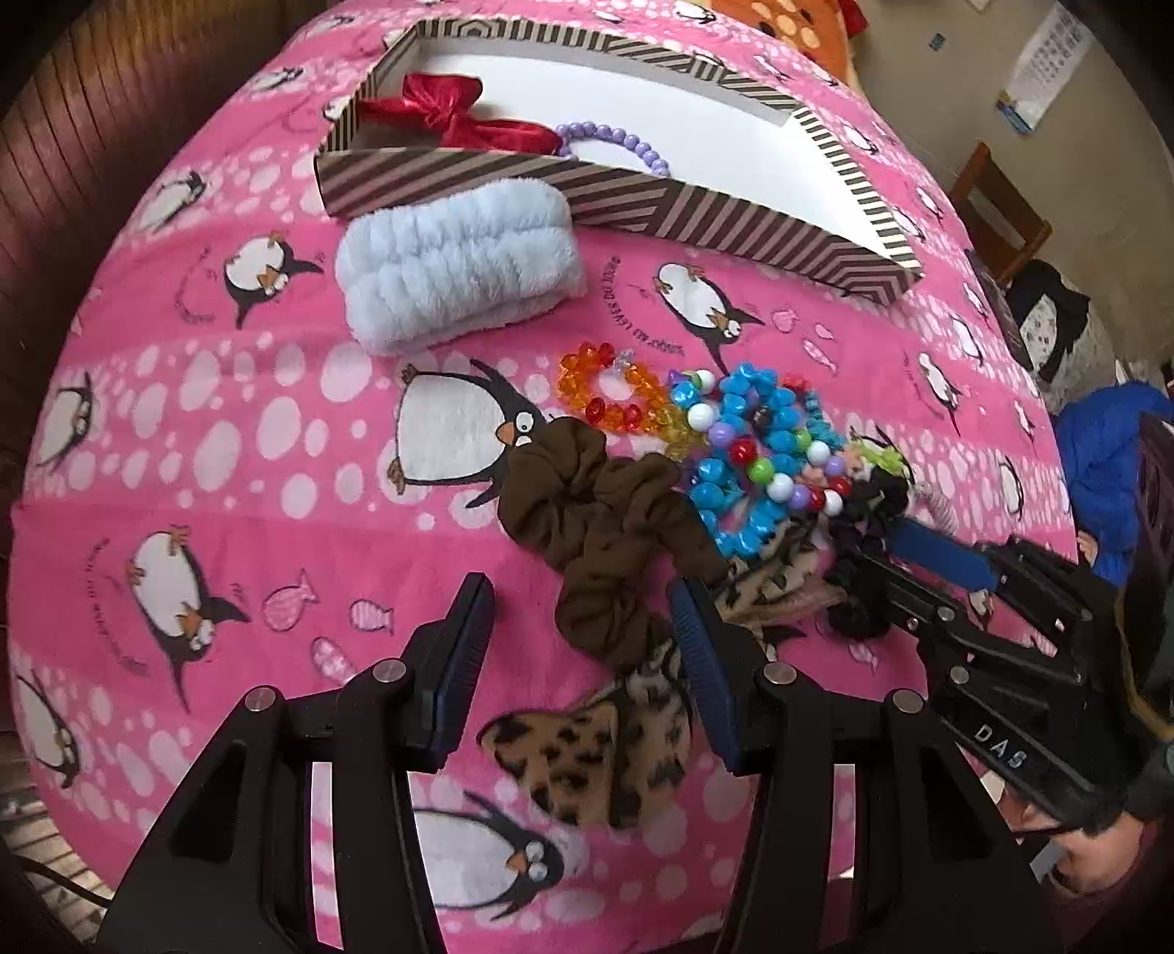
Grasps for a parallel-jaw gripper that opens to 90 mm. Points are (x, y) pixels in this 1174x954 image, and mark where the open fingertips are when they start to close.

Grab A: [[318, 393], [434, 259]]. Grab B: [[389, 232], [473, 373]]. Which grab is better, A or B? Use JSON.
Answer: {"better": "B", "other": "finger_hits_object"}

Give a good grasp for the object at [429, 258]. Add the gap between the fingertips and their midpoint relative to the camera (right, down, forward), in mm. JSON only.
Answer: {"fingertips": [[325, 275], [445, 374]], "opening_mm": 66, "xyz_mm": [-68, -54, 135]}

